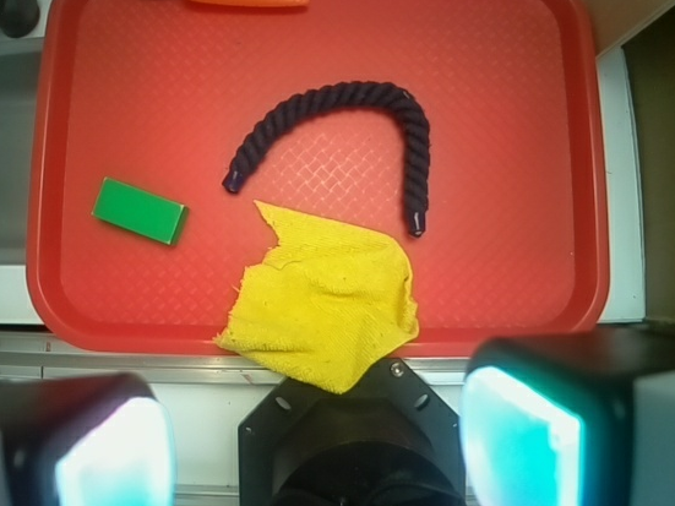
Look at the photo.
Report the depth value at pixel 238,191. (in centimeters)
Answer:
About 27.8 cm
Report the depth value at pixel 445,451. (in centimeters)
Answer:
About 25.7 cm
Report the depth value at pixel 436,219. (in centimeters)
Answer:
About 28.8 cm
